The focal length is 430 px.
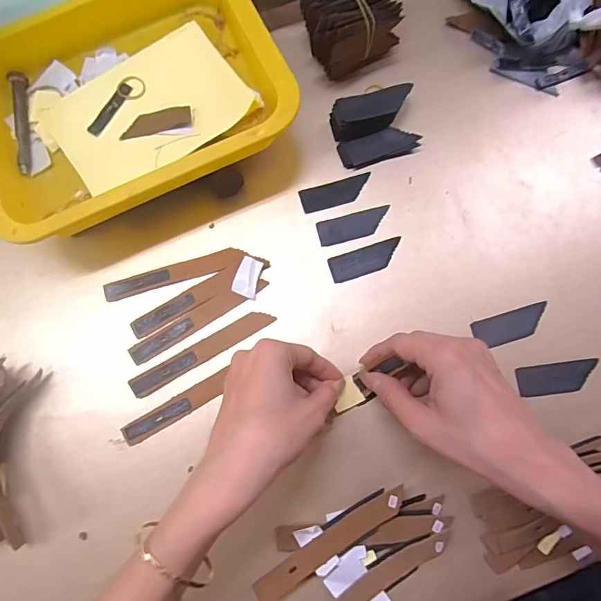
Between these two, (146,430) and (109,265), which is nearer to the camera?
(146,430)

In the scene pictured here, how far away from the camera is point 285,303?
35.7cm

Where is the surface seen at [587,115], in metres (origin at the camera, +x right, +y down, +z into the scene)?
(0.264, -0.170, 0.391)

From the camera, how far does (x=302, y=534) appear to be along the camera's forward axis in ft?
1.02

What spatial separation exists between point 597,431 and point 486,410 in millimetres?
143

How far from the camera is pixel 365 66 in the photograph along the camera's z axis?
1.331 ft

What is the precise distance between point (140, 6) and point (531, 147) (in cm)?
37.3

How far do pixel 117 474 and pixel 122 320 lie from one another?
12.0 cm

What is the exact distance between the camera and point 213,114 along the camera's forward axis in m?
0.36

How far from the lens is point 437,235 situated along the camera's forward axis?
0.37 meters

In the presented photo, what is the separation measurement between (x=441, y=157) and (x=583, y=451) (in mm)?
263

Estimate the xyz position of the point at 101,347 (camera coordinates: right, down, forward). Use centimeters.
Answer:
(-16.4, 3.9, 35.0)

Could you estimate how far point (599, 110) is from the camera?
390 mm

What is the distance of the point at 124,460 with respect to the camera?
33.0cm

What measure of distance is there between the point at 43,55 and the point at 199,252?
8.95 inches

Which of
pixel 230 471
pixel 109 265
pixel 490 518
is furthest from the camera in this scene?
pixel 109 265

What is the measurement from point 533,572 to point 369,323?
0.21 m

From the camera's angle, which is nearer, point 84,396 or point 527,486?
point 527,486

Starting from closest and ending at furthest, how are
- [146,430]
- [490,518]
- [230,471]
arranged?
[230,471] < [490,518] < [146,430]

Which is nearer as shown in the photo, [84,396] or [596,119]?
[84,396]

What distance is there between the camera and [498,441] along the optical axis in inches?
9.68

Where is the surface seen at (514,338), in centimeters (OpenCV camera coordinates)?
(17.4, 3.1, 34.6)

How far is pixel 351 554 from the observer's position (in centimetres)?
30.9
